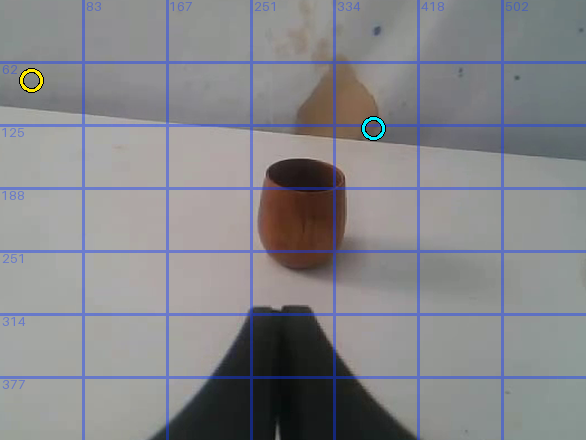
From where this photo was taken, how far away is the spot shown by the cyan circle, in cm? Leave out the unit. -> 74.8
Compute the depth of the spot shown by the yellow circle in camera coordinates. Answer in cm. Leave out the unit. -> 74.7
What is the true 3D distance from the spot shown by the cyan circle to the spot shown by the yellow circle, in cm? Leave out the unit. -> 47.8
